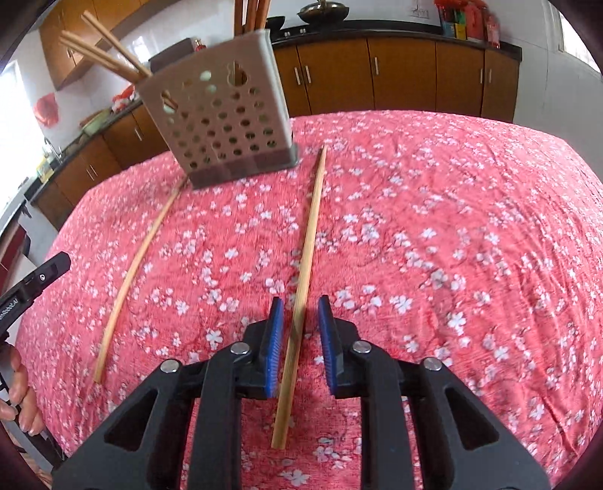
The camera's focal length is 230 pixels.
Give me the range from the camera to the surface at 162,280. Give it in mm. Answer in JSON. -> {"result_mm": 173}
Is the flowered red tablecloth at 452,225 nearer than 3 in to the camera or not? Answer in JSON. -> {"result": false}
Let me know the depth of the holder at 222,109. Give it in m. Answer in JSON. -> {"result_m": 0.181}
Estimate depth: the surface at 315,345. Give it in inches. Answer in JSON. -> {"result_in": 4.8}
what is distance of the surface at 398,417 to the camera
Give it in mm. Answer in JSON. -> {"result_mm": 45}
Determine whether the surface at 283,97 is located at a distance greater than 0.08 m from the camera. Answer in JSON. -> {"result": true}
